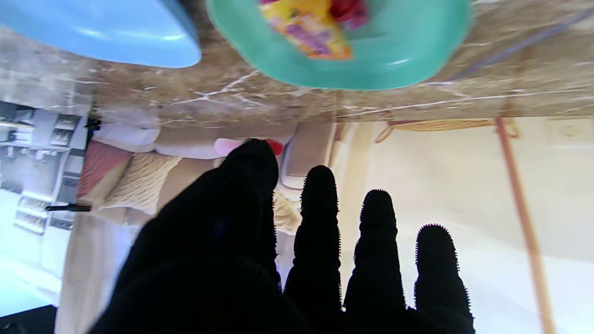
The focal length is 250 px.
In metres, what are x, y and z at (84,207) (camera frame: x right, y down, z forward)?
(-0.659, 0.111, 0.763)

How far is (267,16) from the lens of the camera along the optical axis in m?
0.14

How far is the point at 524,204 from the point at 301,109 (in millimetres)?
306

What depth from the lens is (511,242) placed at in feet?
0.89

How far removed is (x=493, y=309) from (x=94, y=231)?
0.99 m

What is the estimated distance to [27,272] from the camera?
59.01 inches

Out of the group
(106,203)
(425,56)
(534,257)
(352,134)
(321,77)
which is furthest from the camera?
(106,203)

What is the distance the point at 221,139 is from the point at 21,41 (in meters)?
0.37

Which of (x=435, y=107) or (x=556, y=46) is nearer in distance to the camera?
(x=556, y=46)

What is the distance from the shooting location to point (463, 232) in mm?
295

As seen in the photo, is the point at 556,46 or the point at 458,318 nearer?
the point at 458,318

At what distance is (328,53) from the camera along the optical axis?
0.548ft

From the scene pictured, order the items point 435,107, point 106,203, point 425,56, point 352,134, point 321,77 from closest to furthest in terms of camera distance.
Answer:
point 425,56 → point 321,77 → point 435,107 → point 352,134 → point 106,203

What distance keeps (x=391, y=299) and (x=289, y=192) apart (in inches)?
13.26

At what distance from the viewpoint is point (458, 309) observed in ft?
0.32

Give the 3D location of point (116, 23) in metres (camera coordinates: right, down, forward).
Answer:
(-0.131, -0.105, 0.178)

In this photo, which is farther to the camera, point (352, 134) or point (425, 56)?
point (352, 134)

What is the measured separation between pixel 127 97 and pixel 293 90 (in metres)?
0.31

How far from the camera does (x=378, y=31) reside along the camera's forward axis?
157mm

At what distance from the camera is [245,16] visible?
15.1 cm

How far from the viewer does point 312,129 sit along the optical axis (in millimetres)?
434

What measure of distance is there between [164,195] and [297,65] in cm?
61.4

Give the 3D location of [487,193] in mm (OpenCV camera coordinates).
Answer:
(217, 26, 293)
